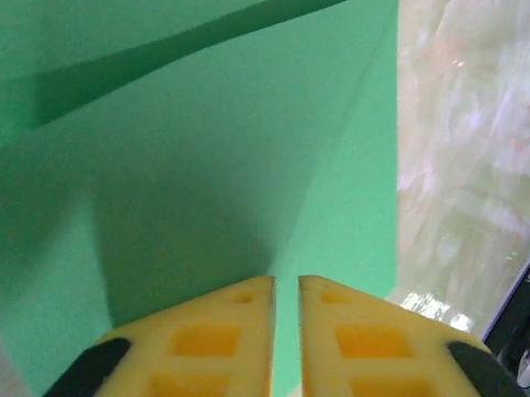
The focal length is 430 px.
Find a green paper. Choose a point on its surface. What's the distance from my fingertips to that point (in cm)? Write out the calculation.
Where the fingertips would meet: at (286, 269), depth ≈ 9.5 cm
Green paper: at (239, 163), depth ≈ 7.8 cm
Forward = object depth − fingertip depth = 7.8 − 9.5 = -1.7 cm
Right of the fingertips ≈ -0.9 cm
Down from the fingertips ≈ -2.5 cm
Total distance = √(forward² + right² + down²) = √((-1.7)² + (-0.9)² + (-2.5)²) = 3.2 cm
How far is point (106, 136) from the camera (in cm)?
6.1
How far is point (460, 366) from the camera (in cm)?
5.6
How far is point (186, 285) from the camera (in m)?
0.077
